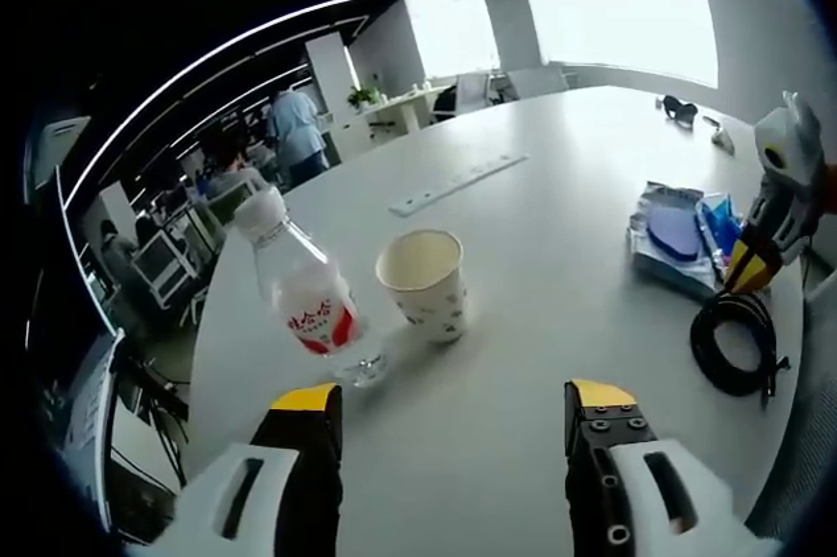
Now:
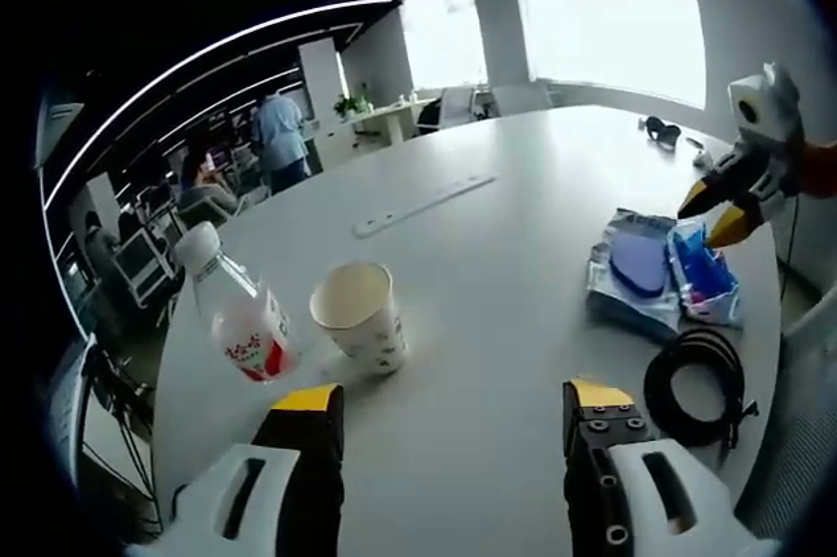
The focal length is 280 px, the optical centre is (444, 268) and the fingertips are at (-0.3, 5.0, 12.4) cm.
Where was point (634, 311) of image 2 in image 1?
[675, 271]
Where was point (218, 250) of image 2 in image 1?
[284, 215]
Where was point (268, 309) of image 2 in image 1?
[338, 275]
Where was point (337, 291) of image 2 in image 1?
[405, 254]
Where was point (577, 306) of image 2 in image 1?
[623, 269]
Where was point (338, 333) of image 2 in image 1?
[410, 296]
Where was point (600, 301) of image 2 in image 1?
[644, 263]
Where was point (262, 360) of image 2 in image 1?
[329, 330]
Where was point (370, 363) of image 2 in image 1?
[436, 329]
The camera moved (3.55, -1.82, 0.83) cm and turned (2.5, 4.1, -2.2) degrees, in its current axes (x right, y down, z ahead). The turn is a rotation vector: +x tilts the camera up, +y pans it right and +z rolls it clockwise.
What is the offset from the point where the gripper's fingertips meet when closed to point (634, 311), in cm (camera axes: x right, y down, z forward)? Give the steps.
In image 1: (675, 271)
Lens distortion: too large to triangulate
Estimated depth ≈ 20.9 cm
Right of the camera ≈ 17.2 cm
Down from the camera ≈ 3.8 cm
Offset = (right, down, depth) − fingertips = (17.2, 3.8, 20.9) − (-0.3, 5.0, 12.4) = (17.5, -1.2, 8.5) cm
Between the fingers? no
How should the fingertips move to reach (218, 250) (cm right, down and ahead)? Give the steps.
In image 1: (284, 215)
Lens distortion: too large to triangulate
Estimated depth ≈ 13.0 cm
Right of the camera ≈ -13.9 cm
Down from the camera ≈ -1.1 cm
Offset = (right, down, depth) − fingertips = (-13.9, -1.1, 13.0) − (-0.3, 5.0, 12.4) = (-13.6, -6.1, 0.6) cm
Between the fingers? no
